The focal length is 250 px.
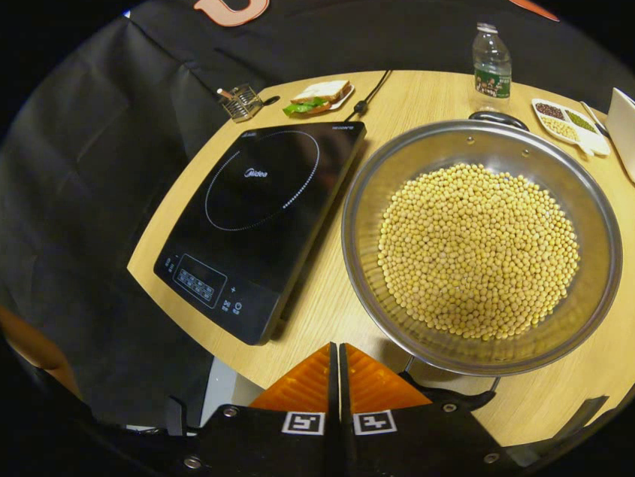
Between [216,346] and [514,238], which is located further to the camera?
[216,346]

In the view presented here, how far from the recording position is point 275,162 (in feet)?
0.93

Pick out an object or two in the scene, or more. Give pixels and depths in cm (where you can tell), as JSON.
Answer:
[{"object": "desk", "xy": [632, 267]}, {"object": "induction cooktop", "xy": [261, 222], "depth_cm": 24.4}]

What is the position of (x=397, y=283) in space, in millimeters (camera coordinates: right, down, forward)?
(69, 44, 195)

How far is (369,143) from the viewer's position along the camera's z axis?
305 mm

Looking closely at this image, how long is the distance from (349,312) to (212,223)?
0.19 m

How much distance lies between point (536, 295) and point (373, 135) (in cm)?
30.3

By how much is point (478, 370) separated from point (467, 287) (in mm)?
86

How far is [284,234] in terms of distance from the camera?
22.8cm

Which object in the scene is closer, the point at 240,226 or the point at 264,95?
the point at 240,226

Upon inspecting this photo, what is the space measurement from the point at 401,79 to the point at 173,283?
57.4 centimetres

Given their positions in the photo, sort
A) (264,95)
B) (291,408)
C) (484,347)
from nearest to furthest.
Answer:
(291,408) < (484,347) < (264,95)

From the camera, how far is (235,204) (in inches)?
10.63

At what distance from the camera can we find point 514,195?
0.18 meters

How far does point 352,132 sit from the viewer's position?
26.6 centimetres

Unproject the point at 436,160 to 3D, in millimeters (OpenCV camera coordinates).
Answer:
(125, -95, 220)

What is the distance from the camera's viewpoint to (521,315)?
0.444 ft

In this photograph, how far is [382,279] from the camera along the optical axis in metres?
0.20
